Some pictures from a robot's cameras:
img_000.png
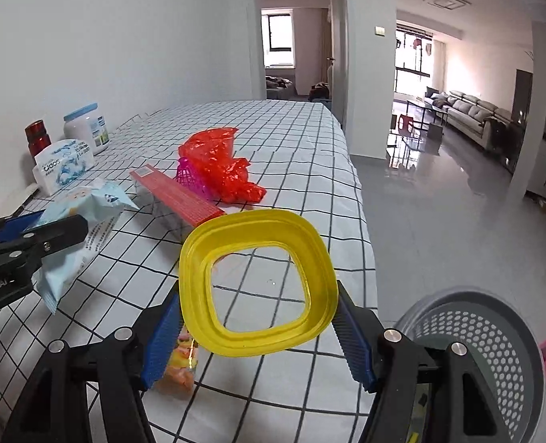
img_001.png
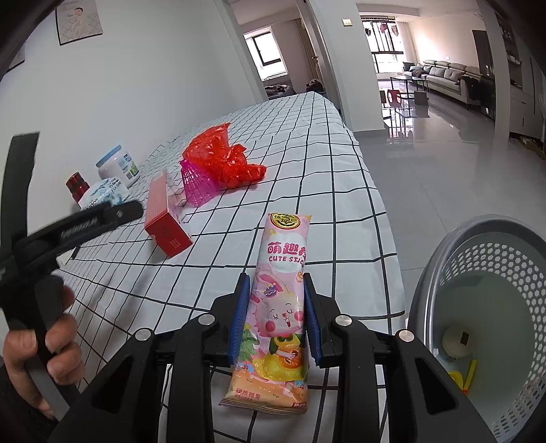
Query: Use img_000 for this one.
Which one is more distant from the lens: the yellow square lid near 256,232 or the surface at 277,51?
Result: The surface at 277,51
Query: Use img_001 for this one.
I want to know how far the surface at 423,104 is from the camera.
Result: 2530 mm
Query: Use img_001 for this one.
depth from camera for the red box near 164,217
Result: 205 mm
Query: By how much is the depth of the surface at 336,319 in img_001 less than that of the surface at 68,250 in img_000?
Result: 43 mm
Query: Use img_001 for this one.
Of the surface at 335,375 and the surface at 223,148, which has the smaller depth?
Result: The surface at 335,375
